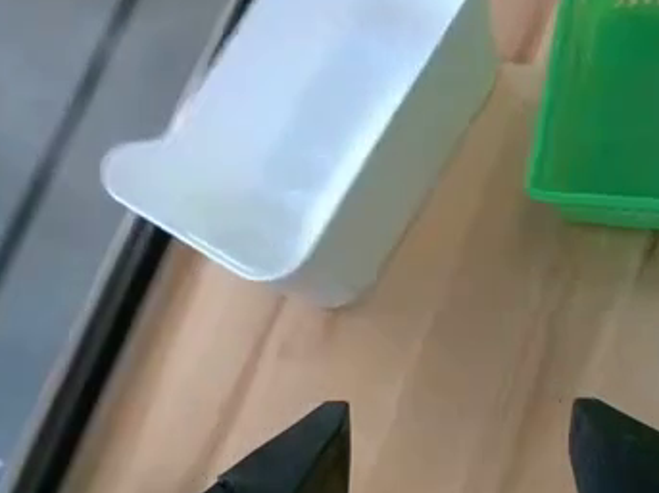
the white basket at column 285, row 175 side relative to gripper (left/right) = Left.
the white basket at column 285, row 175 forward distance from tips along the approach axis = 30.0 centimeters.
